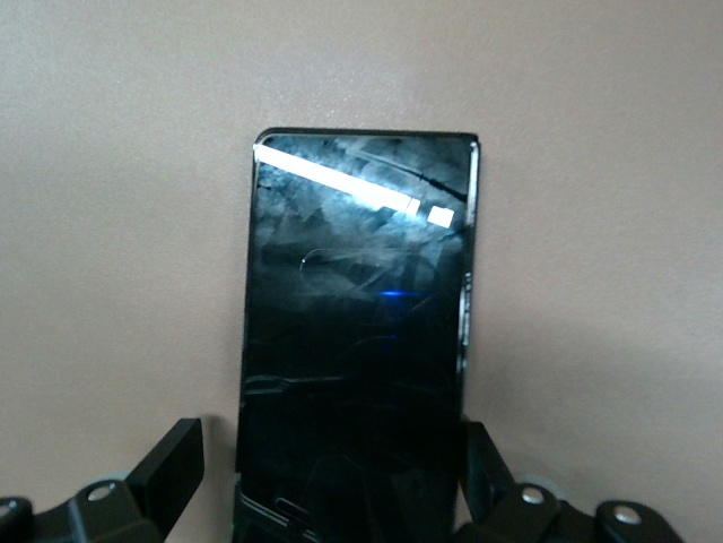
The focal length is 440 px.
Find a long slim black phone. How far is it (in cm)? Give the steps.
Location: (359, 274)
Opposite edges: (246, 331), (466, 343)
Apparent size = √((466 - 246)² + (343 - 331)²) = 220 px
True size ≈ 7.0 cm
Depth = focal length · true size / apparent size = 440 · 7.0 / 220 = 14.0 cm
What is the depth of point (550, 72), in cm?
14.3
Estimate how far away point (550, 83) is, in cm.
14.3
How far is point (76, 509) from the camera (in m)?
0.100
